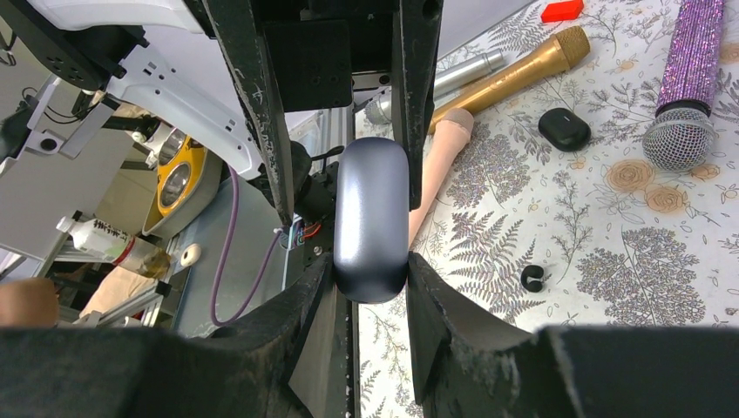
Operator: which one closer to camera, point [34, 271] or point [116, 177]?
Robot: Point [34, 271]
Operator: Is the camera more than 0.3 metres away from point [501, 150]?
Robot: Yes
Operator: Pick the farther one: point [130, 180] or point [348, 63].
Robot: Point [130, 180]
